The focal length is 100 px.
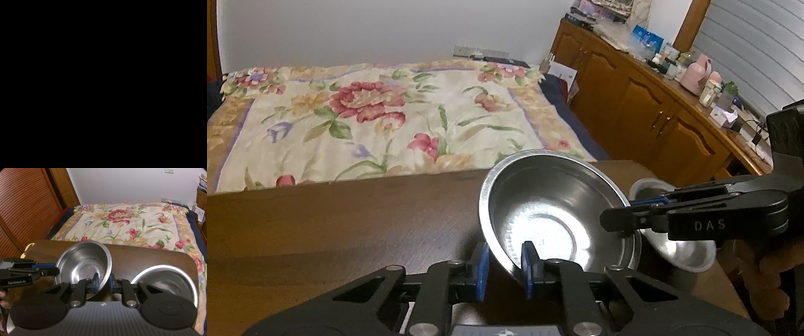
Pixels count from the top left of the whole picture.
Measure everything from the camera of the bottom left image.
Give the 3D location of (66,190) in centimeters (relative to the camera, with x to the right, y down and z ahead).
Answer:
(-76.0, -125.6, 152.1)

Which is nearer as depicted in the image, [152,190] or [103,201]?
[152,190]

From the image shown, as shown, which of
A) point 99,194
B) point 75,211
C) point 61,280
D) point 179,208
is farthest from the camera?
point 99,194

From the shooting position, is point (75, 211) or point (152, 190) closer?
point (75, 211)

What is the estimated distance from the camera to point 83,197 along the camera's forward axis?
1857 mm

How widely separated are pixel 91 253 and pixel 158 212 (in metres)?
0.88

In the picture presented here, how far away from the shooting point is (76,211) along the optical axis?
1.12m

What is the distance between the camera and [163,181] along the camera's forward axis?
1019mm

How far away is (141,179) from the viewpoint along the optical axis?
116.8 cm

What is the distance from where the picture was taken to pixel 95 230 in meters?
0.79

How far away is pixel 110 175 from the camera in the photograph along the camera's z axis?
129.7cm

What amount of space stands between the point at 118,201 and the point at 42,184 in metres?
1.42

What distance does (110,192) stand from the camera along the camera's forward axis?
159.8 centimetres

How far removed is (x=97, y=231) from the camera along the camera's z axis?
0.78m

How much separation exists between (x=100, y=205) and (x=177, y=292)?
48.87 inches

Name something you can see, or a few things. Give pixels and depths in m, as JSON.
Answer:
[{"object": "floral bedspread", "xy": [123, 219], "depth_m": 0.803}]

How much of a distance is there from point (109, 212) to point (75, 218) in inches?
15.23

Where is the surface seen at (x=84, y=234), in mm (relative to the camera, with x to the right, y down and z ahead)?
(-170, -161, 800)
